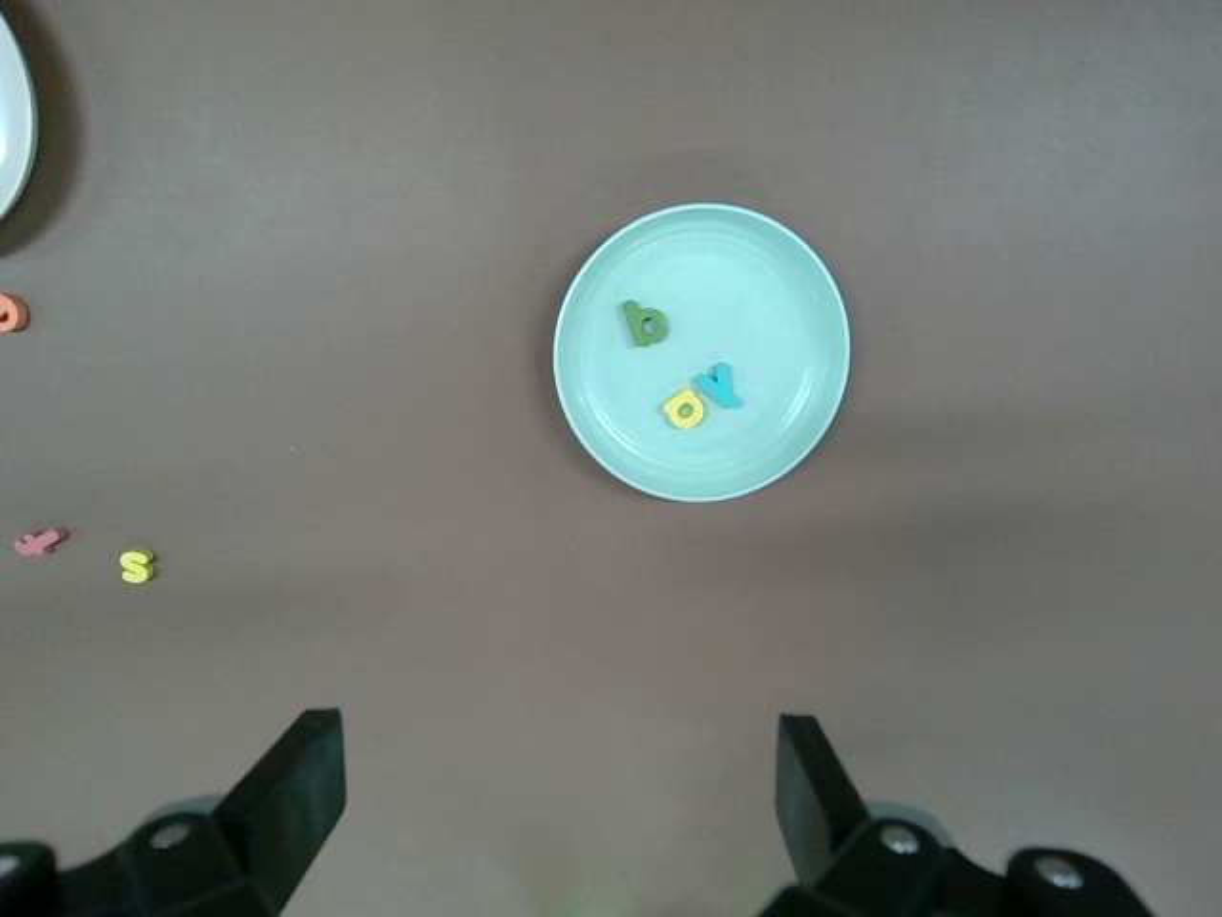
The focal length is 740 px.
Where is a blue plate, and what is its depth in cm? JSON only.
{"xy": [739, 291], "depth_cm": 50.2}
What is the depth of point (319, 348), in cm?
51.2
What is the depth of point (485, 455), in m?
0.532
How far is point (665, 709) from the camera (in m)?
0.584
